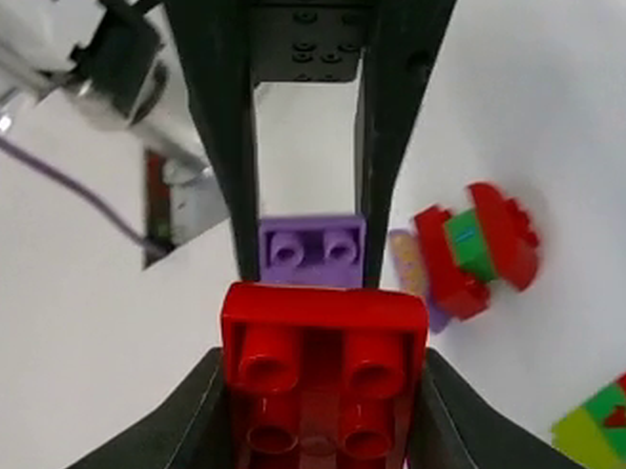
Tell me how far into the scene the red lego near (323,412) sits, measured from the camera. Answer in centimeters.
13.1
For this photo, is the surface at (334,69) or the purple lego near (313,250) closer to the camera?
purple lego near (313,250)
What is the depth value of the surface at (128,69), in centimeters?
56.5
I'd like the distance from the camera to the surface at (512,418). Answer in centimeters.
39.6
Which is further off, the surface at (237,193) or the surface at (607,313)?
surface at (607,313)
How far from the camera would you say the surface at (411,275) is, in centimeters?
43.9
